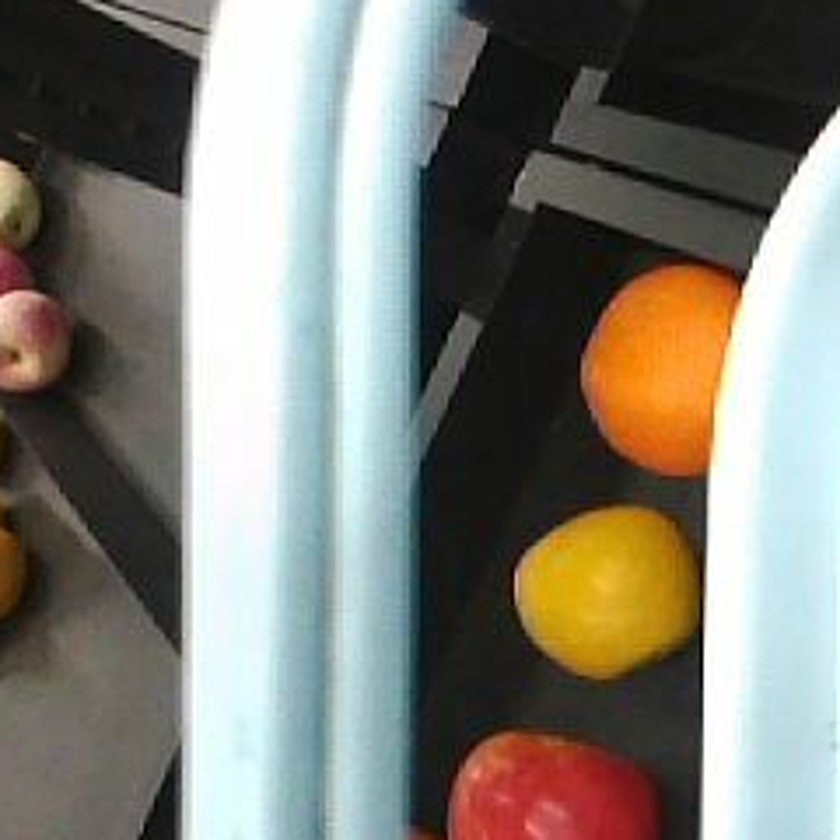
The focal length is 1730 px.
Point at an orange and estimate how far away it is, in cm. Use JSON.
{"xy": [652, 369], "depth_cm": 75.8}
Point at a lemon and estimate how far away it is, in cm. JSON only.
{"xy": [614, 579], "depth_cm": 77.0}
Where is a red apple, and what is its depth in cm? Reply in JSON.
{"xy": [551, 817], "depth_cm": 75.2}
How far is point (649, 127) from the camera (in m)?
0.82
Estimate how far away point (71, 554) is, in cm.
136.1
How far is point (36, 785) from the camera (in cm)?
132.6
